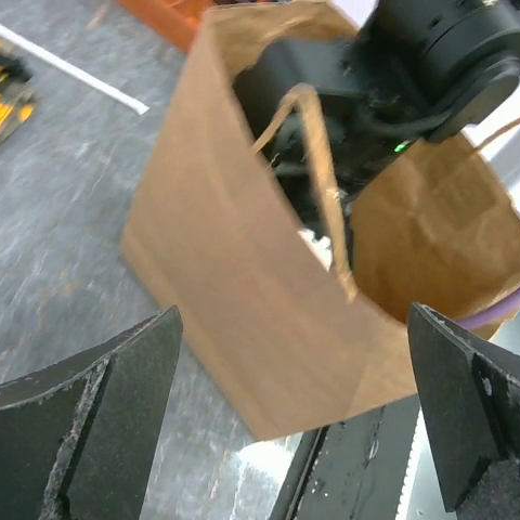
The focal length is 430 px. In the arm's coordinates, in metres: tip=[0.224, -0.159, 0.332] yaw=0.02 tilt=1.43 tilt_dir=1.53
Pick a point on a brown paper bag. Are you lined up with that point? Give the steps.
Brown paper bag: pixel (304, 356)
Going straight down, the gripper lands at: (155, 441)
Error right in the image ≈ 0.064 m
Error up in the image ≈ 0.031 m
Image right, in the arm's axes = (cos(yaw), sin(yaw)) = (cos(0.02), sin(0.02)) = (1.000, 0.020)
Image up, in the arm's axes = (-sin(yaw), cos(yaw)) = (-0.020, 1.000)
Move = error right · image right + error up · image up = 0.064 · (1.000, 0.020) + 0.031 · (-0.020, 1.000) = (0.063, 0.032) m
New position = tip + move = (0.224, -0.159) + (0.063, 0.032) = (0.287, -0.127) m
Length of the move = √(0.063² + 0.032²) = 0.071 m
Lined up (within 0.02 m)? 0.071 ≥ 0.02, so no
